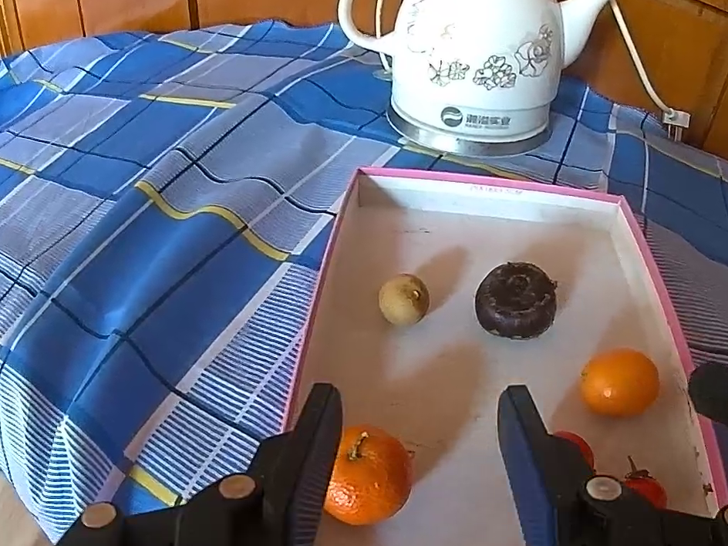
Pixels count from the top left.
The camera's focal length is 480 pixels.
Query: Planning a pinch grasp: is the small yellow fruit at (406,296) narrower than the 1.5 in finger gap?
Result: yes
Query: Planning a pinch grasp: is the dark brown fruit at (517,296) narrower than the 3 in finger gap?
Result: yes
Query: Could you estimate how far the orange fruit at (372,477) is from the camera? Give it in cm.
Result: 15.8
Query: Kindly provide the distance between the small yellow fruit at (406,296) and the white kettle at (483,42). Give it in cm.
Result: 21.4
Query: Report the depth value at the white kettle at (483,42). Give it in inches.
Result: 12.9
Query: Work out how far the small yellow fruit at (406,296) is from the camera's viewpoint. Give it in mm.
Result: 237
